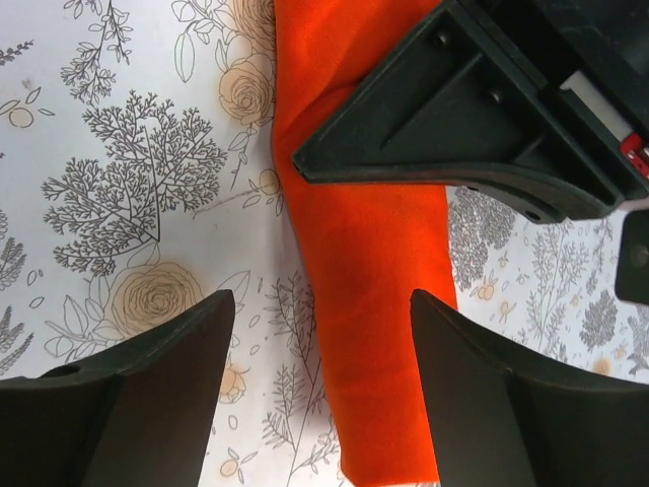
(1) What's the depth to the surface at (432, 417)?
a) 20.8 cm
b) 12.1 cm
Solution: b
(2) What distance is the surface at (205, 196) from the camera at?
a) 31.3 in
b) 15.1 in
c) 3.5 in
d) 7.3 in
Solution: d
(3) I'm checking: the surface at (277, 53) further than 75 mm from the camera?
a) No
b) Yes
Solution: b
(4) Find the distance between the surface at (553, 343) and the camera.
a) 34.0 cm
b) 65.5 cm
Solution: a
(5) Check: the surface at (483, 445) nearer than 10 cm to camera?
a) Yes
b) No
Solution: a
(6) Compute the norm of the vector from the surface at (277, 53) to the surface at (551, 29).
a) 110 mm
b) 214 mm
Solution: a
